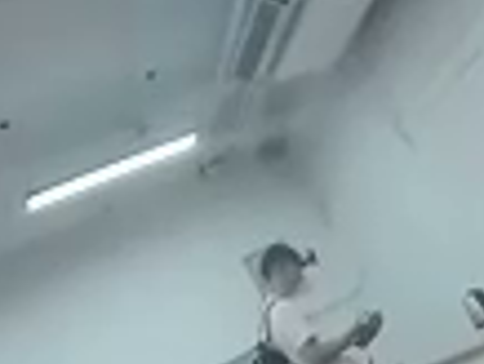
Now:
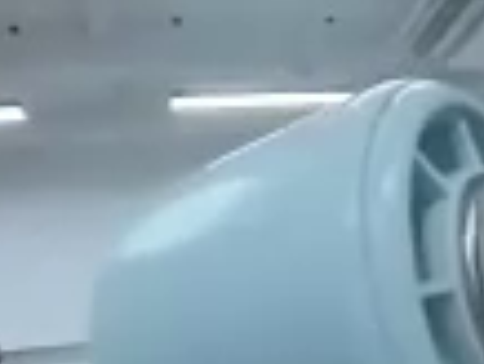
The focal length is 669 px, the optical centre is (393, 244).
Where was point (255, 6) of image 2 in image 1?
[76, 85]
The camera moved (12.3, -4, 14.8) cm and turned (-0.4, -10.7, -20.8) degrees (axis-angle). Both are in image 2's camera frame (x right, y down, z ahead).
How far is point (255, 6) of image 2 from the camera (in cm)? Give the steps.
In image 1: (76, 85)
Lens distortion: too large to triangulate
Estimated depth ≈ 433.9 cm
